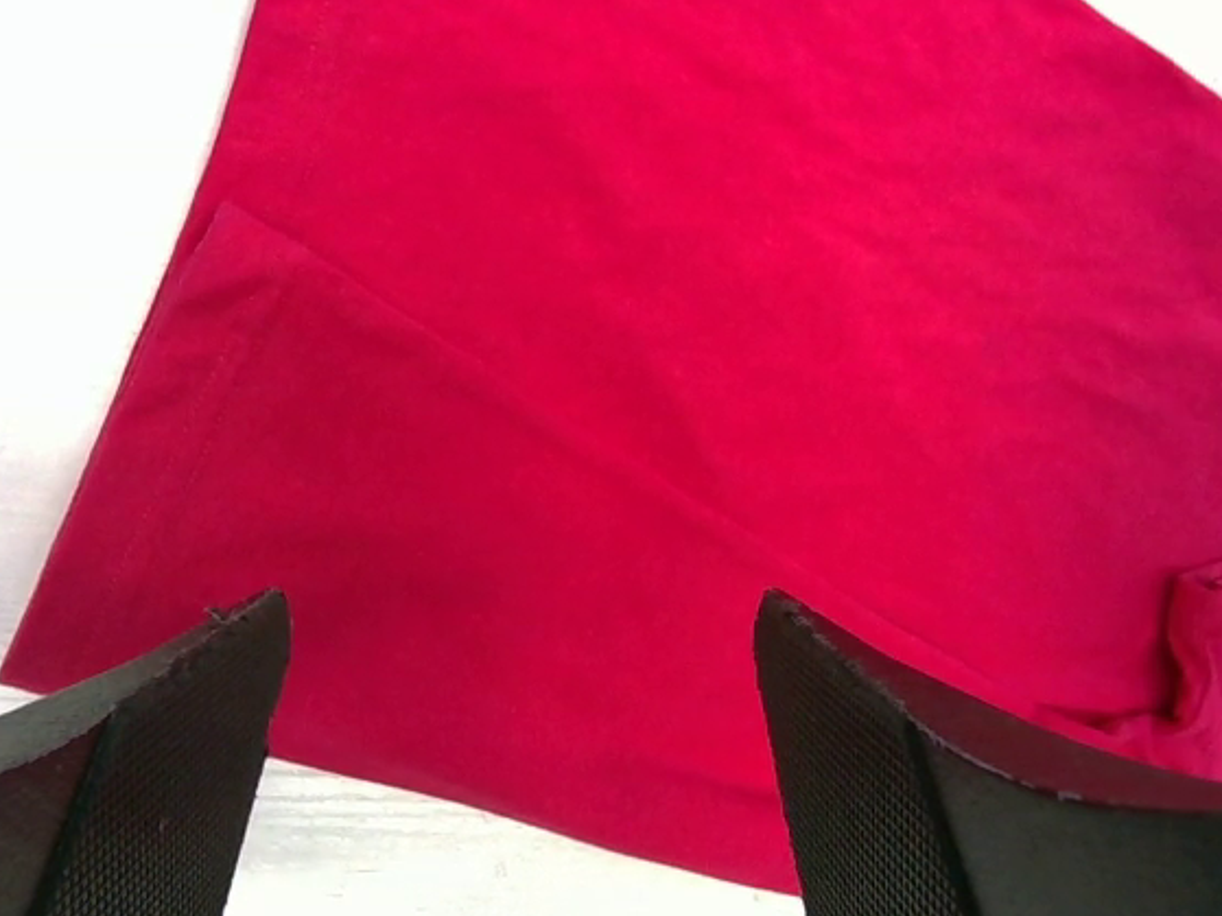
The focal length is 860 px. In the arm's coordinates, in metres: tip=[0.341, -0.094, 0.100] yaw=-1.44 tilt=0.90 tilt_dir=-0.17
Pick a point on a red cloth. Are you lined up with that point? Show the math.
Red cloth: pixel (595, 311)
Spot straight below the gripper: (410, 600)
Offset right in the image: about 0.052 m
Offset up in the image: about 0.082 m
Image right, in the arm's axes = (cos(yaw), sin(yaw)) = (cos(-1.44), sin(-1.44)) = (0.130, -0.991)
Image up, in the arm's axes = (-sin(yaw), cos(yaw)) = (0.991, 0.130)
Move = offset right * image right + offset up * image up = 0.052 * (0.130, -0.991) + 0.082 * (0.991, 0.130) = (0.088, -0.041) m
Target = tip + move = (0.341, -0.094) + (0.088, -0.041) = (0.429, -0.135) m
Distance to move = sqrt(0.088^2 + (-0.041)^2) = 0.097 m
Lined up (within 0.02 m)? 0.097 >= 0.02, so no
